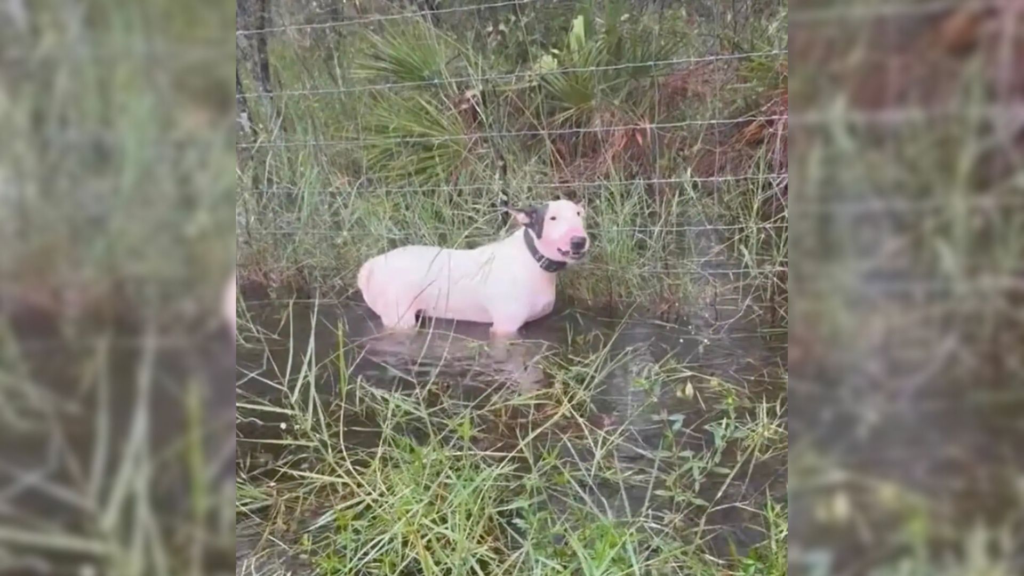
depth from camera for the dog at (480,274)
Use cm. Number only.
277
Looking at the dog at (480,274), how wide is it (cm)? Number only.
27
